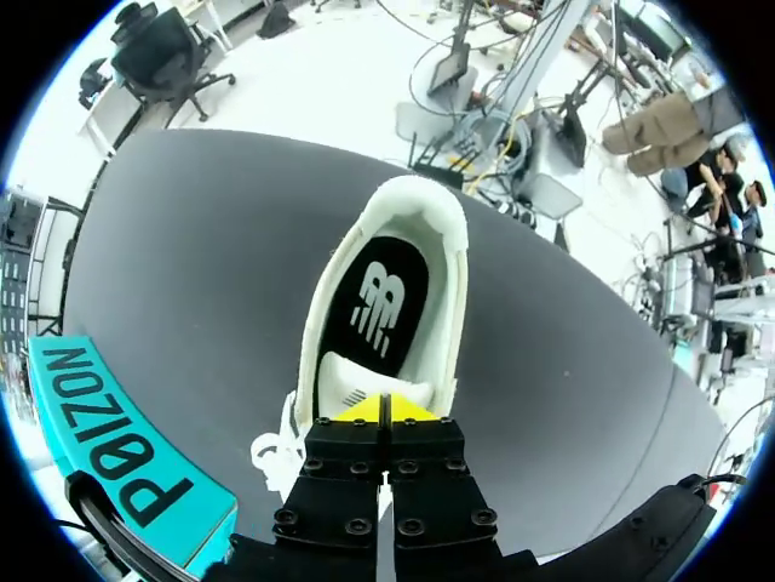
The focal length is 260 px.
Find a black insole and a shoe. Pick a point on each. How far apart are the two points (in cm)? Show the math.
Black insole: pixel (378, 303), depth ≈ 16.6 cm
Shoe: pixel (383, 327), depth ≈ 16.8 cm
Offset across the image ≈ 1.6 cm
Depth offset = 16.8 − 16.6 = 0.2 cm
Straight-line distance = √(offset across the image² + depth offset²) = √(1.6² + 0.2²) = 1.6 cm
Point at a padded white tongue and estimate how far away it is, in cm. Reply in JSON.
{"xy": [345, 382], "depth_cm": 11.9}
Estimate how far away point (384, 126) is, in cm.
103.4
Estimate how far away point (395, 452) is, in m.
0.071
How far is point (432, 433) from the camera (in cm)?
7.8
